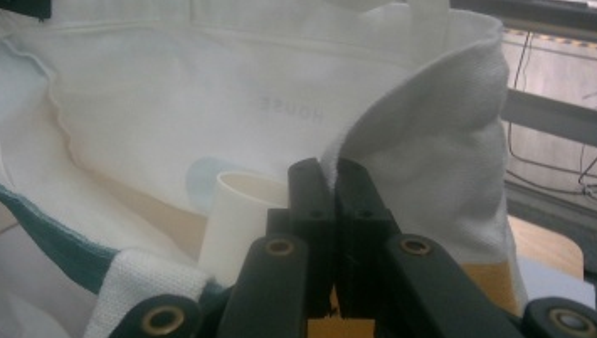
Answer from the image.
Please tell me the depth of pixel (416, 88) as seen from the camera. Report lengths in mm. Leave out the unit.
114
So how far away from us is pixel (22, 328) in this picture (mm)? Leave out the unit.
304
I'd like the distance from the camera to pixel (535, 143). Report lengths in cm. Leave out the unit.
197.6
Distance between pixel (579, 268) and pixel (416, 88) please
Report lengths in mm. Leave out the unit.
458
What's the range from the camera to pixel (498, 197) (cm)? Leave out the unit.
12.6
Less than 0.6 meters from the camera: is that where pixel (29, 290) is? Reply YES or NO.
YES
